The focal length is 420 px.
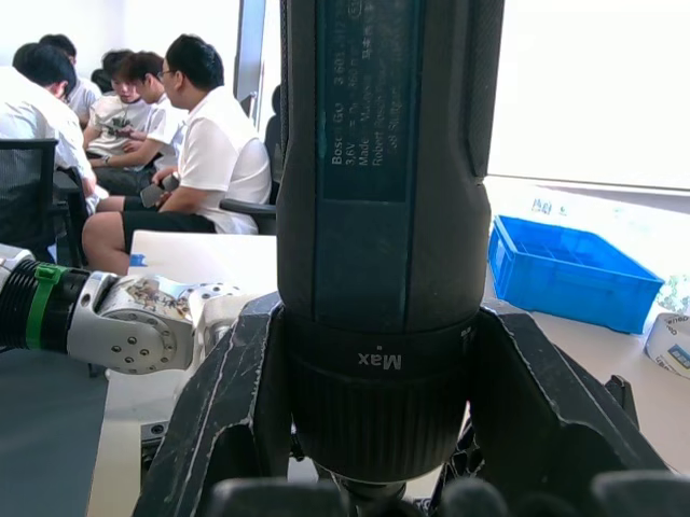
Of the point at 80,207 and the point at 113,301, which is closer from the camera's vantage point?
the point at 113,301

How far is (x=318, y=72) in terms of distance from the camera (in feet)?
0.21

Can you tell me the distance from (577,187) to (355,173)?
1110 millimetres

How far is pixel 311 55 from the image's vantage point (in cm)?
6.4

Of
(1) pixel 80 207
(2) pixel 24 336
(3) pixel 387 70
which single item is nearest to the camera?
(3) pixel 387 70

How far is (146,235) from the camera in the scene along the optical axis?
0.65m

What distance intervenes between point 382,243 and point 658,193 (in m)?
1.07

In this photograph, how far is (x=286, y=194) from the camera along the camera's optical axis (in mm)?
72

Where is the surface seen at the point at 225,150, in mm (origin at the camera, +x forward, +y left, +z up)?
(1389, 393, 343)

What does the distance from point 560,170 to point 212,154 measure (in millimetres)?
1027

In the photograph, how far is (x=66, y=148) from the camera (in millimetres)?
1440

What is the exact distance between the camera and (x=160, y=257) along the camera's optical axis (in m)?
0.58

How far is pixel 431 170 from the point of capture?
0.07 m

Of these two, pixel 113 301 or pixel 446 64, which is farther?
pixel 113 301

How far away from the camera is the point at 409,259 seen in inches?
2.66

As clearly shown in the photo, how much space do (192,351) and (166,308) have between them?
0.115ft

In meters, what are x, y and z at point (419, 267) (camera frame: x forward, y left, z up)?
(0.068, -0.012, -0.002)

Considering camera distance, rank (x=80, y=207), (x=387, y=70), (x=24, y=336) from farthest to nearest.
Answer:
(x=80, y=207) → (x=24, y=336) → (x=387, y=70)

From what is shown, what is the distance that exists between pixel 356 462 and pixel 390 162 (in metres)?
0.06

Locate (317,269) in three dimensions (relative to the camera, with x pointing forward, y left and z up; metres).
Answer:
(0.070, 0.005, -0.003)

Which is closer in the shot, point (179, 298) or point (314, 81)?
point (314, 81)

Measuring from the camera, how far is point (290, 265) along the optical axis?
7.4 centimetres
